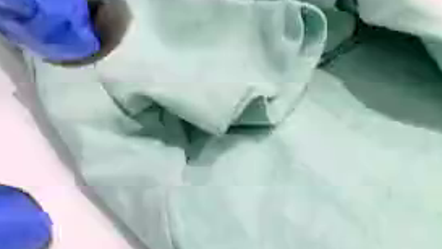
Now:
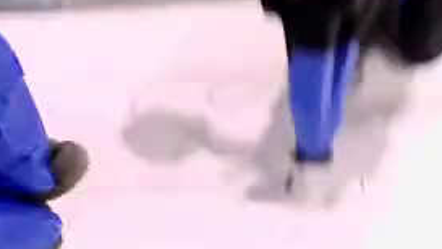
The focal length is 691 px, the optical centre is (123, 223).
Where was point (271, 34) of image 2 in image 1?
out of view
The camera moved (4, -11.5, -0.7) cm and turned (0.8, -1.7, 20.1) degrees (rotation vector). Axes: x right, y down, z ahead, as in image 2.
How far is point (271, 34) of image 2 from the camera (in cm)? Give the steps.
Same point in image 1: out of view, so can't triangulate
Depth ≈ 31.7 cm
